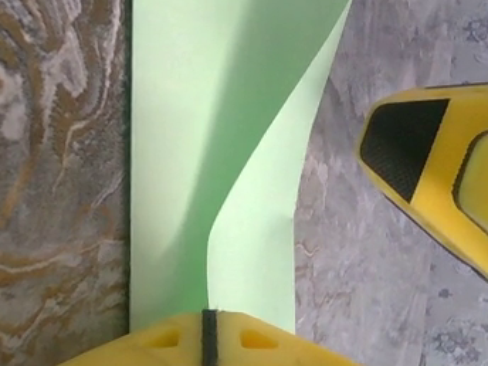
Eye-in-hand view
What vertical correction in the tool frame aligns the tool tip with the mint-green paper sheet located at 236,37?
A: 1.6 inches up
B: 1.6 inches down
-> A
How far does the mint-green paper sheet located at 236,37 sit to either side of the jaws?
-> 0.2 inches to the right.
